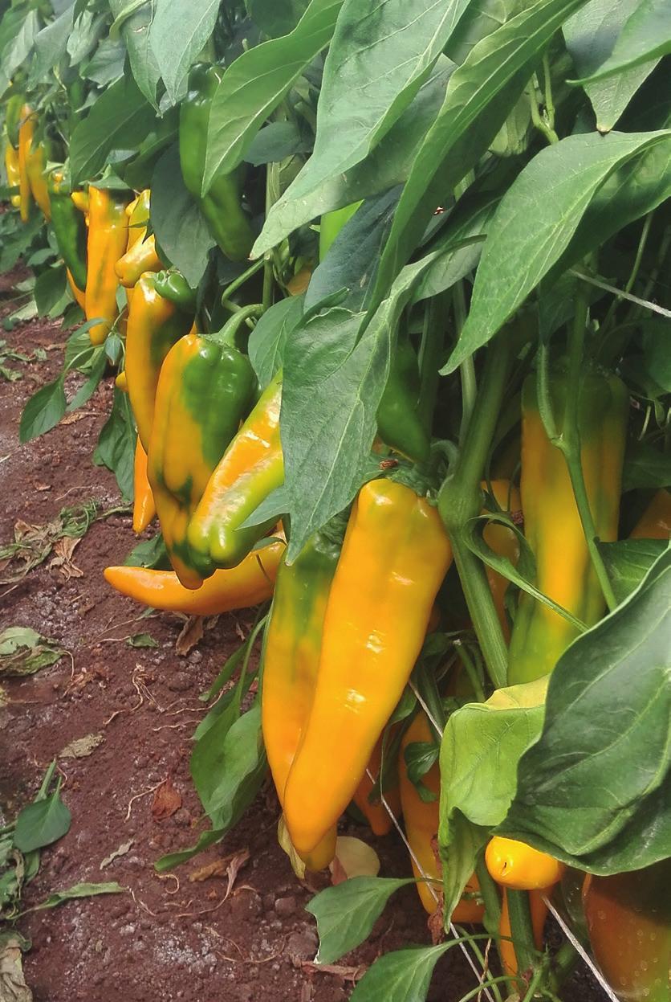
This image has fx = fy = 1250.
Going straight from the green pepper at (562, 514) to the ripening pepper at (366, 648) covers 15.0 cm.
Between the green leaf at (481, 773) and the plant stem at (469, 507), the one that comes first in depth is the green leaf.
Measured from the camera, the spot at (392, 99) is 50.8 cm away.
